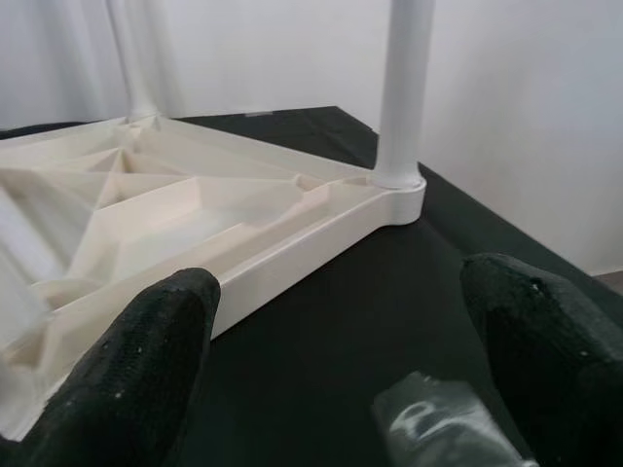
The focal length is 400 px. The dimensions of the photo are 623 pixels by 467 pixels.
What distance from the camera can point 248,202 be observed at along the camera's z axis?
0.348 meters

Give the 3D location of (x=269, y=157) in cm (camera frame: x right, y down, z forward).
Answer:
(-4.8, -7.9, 41.7)

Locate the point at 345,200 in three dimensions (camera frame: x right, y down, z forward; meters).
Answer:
(0.026, -0.027, 0.336)

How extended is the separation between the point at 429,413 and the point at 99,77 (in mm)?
671

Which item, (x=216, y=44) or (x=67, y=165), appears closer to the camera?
(x=67, y=165)

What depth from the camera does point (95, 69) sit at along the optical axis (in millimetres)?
613

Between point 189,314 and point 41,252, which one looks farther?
point 41,252

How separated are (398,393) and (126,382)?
0.165m

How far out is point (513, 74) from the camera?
82.7 centimetres

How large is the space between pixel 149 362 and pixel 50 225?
0.315 meters

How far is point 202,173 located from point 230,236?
0.151 m

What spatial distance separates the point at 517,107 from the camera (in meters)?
0.864

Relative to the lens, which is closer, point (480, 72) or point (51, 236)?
point (51, 236)

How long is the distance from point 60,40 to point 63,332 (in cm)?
57.6

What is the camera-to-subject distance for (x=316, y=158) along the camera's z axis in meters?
0.393

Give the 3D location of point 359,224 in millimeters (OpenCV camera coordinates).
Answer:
(36, -7, 317)

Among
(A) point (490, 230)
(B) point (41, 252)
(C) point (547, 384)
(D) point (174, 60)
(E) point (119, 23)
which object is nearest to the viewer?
(C) point (547, 384)

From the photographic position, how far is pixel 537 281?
0.237 feet

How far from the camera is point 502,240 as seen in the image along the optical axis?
32.4 cm

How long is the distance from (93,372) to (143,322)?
0.011 metres

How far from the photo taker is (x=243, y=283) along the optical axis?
0.794 feet

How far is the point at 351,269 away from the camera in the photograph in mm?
293

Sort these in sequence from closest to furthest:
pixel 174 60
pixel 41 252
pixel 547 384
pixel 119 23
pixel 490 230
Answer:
pixel 547 384 → pixel 41 252 → pixel 490 230 → pixel 119 23 → pixel 174 60
